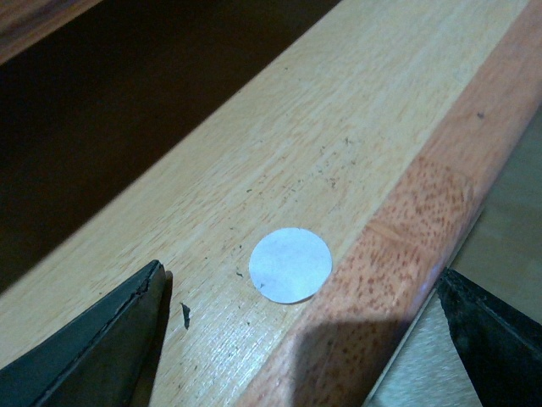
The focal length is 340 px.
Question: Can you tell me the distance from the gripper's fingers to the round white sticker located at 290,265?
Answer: The fingertips are 0.5 cm from the round white sticker located at 290,265.

